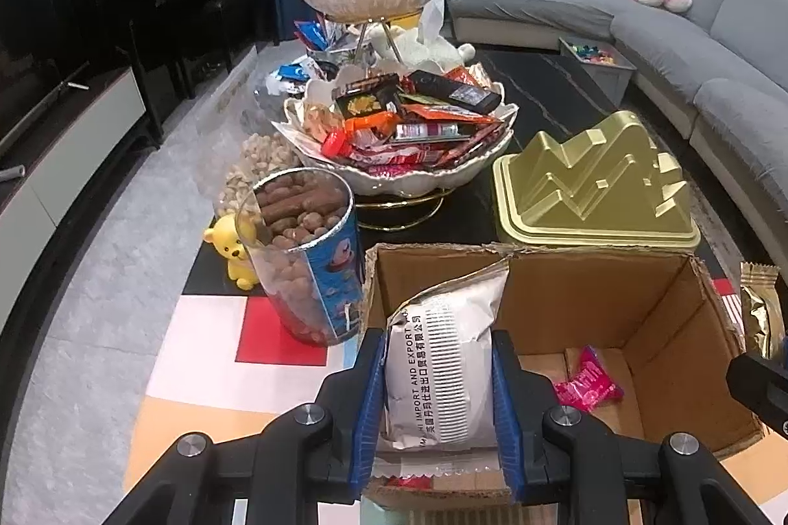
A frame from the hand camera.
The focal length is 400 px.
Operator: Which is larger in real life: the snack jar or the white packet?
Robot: snack jar
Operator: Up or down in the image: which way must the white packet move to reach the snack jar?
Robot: up
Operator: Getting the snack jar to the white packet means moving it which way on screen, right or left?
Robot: right
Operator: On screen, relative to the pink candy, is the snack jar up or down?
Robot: up
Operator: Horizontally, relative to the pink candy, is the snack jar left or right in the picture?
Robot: left
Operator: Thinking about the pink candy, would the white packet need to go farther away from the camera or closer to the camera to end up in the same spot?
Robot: farther
